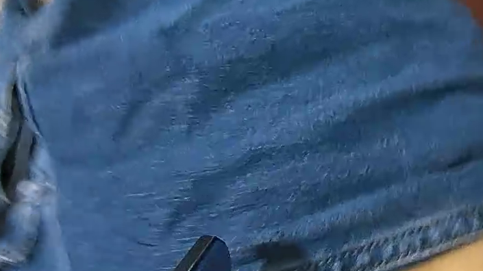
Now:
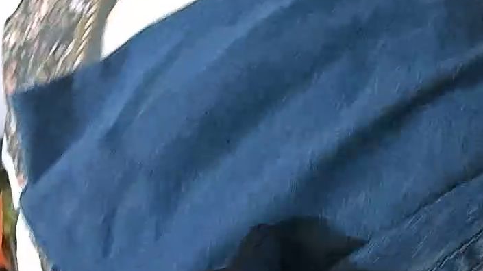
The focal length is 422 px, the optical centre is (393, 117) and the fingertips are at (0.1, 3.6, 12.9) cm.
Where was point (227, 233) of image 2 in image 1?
[260, 147]
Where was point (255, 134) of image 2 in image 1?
[310, 75]
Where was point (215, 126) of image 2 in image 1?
[277, 57]
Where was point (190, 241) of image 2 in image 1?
[220, 145]
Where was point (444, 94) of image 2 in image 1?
[459, 95]
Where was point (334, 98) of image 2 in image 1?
[380, 69]
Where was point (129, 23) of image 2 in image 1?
out of view
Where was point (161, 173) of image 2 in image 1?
[215, 79]
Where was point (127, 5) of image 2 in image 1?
out of view
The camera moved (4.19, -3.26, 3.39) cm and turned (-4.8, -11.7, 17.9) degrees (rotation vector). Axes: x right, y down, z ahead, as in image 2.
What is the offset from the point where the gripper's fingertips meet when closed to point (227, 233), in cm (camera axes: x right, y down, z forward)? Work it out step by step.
In image 1: (260, 147)
Lens distortion: too large to triangulate
Depth by eye ≈ 11.1 cm
Right of the camera ≈ -4.8 cm
Down from the camera ≈ 3.3 cm
From the fingertips = (right, down, depth) - fingertips = (-4.8, 3.3, 11.1) - (0.1, 3.6, 12.9) = (-4.9, -0.3, -1.8) cm
Would closing now pinch that exact spot? maybe
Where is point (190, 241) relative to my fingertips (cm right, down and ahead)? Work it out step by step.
In image 1: (220, 145)
Lens distortion: too large to triangulate
Depth by eye ≈ 11.5 cm
Right of the camera ≈ -6.3 cm
Down from the camera ≈ 3.8 cm
From the fingertips = (right, down, depth) - fingertips = (-6.3, 3.8, 11.5) - (0.1, 3.6, 12.9) = (-6.4, 0.2, -1.4) cm
Would closing now pinch that exact spot? no
